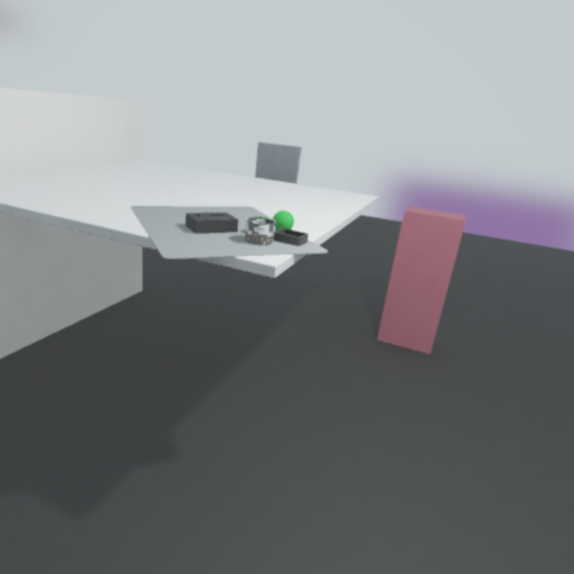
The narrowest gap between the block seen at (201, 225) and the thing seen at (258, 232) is 5.5 centimeters.
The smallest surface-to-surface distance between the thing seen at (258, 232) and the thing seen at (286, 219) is 6.1 centimeters.
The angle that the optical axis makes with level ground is 21°.
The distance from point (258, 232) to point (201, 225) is 15.6 centimeters.
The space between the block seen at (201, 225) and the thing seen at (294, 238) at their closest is 10.2 centimeters.
